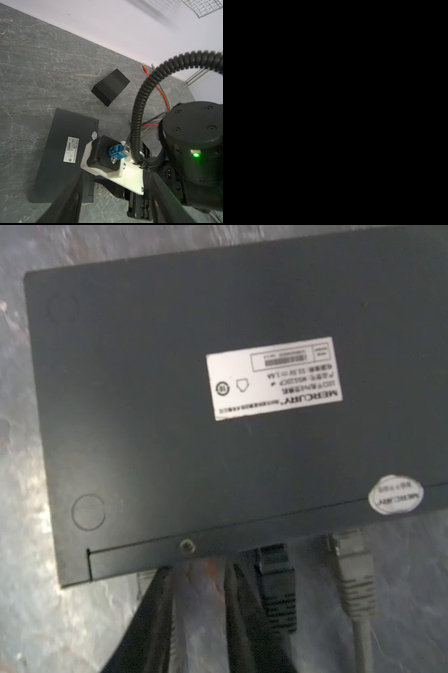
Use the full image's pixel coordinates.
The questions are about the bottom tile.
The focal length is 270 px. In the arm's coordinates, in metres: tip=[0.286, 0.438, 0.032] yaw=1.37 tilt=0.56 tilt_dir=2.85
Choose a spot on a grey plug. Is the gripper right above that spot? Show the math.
Grey plug: pixel (352, 578)
Spot straight below the gripper: (192, 560)
Offset right in the image ≈ 0.060 m
Offset up in the image ≈ -0.003 m
Image right, in the arm's axes = (cos(yaw), sin(yaw)) = (cos(1.37), sin(1.37)) = (0.199, 0.980)
Image up, in the arm's axes = (-sin(yaw), cos(yaw)) = (-0.980, 0.199)
Move = offset right × image right + offset up × image up = 0.060 × (0.199, 0.980) + (-0.003) × (-0.980, 0.199) = (0.015, 0.058) m
New position = tip + move = (0.286, 0.438) + (0.015, 0.058) = (0.301, 0.496) m
Distance to move = √(0.015² + 0.058²) = 0.060 m
Lined up (within 0.02 m)? 0.060 ≥ 0.02, so no
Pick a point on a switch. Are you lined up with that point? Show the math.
Switch: pixel (225, 452)
Spot straight below the gripper: (192, 560)
Offset right in the image ≈ 0.011 m
Offset up in the image ≈ 0.042 m
Image right, in the arm's axes = (cos(yaw), sin(yaw)) = (cos(1.37), sin(1.37)) = (0.199, 0.980)
Image up, in the arm's axes = (-sin(yaw), cos(yaw)) = (-0.980, 0.199)
Move = offset right × image right + offset up × image up = 0.011 × (0.199, 0.980) + 0.042 × (-0.980, 0.199) = (-0.039, 0.019) m
New position = tip + move = (0.286, 0.438) + (-0.039, 0.019) = (0.247, 0.457) m
Distance to move = √((-0.039)² + 0.019²) = 0.043 m
Lined up (within 0.02 m)? 0.043 ≥ 0.02, so no
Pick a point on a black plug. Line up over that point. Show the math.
Black plug: pixel (276, 582)
Spot straight below the gripper: (192, 560)
Offset right in the image ≈ 0.030 m
Offset up in the image ≈ -0.002 m
Image right, in the arm's axes = (cos(yaw), sin(yaw)) = (cos(1.37), sin(1.37)) = (0.199, 0.980)
Image up, in the arm's axes = (-sin(yaw), cos(yaw)) = (-0.980, 0.199)
Move = offset right × image right + offset up × image up = 0.030 × (0.199, 0.980) + (-0.002) × (-0.980, 0.199) = (0.008, 0.029) m
New position = tip + move = (0.286, 0.438) + (0.008, 0.029) = (0.294, 0.467) m
Distance to move = √(0.008² + 0.029²) = 0.030 m
Lined up already (within 0.02 m)? 0.030 ≥ 0.02, so no
